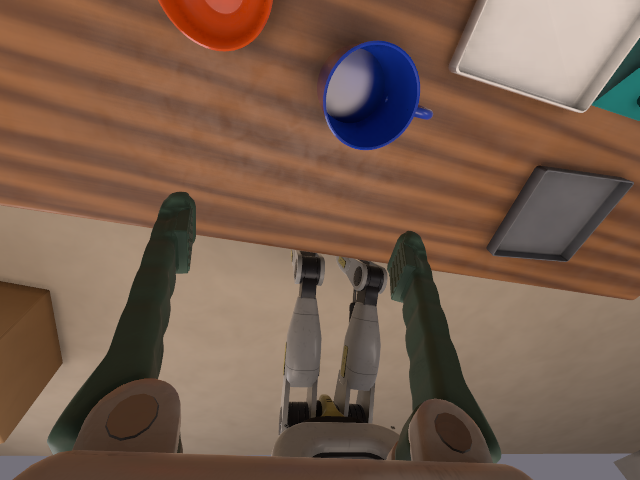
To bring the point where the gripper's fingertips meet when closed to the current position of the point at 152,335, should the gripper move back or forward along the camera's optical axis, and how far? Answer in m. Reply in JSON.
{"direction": "back", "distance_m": 0.096}

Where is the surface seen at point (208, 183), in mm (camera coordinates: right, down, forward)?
(-179, -91, 440)

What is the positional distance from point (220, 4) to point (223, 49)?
0.061 meters

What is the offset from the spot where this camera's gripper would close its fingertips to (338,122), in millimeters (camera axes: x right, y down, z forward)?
(39, -162, 209)

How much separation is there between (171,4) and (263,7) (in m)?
0.095

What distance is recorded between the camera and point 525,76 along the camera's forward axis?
15.14 inches

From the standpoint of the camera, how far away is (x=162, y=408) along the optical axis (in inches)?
2.40

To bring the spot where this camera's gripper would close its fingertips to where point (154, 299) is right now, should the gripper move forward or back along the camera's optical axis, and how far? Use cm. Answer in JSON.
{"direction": "back", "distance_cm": 8.4}

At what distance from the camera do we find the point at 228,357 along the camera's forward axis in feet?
6.379

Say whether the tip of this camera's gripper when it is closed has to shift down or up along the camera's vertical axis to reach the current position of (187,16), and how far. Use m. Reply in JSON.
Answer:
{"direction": "up", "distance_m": 0.245}

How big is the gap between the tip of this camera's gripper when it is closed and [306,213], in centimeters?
31.2

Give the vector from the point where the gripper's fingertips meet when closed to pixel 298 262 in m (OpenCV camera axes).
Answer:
(-0.053, 0.073, 0.664)

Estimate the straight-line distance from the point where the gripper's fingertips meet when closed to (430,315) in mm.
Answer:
93

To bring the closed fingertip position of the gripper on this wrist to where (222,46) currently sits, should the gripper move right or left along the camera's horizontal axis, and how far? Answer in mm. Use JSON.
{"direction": "left", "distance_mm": 95}

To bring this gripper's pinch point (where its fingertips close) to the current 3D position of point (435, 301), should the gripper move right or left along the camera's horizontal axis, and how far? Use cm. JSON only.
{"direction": "right", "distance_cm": 6.6}

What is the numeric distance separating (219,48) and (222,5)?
2.36 inches

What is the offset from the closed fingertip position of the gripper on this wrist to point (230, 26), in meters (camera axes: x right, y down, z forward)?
(-0.092, -0.246, 0.144)

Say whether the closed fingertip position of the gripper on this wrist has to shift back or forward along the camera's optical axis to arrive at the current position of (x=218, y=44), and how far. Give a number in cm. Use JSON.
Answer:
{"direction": "forward", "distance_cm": 12.9}

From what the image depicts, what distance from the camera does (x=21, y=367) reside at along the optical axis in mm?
1419

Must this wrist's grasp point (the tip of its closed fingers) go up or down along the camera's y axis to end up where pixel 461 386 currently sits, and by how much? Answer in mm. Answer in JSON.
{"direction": "down", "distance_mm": 50}
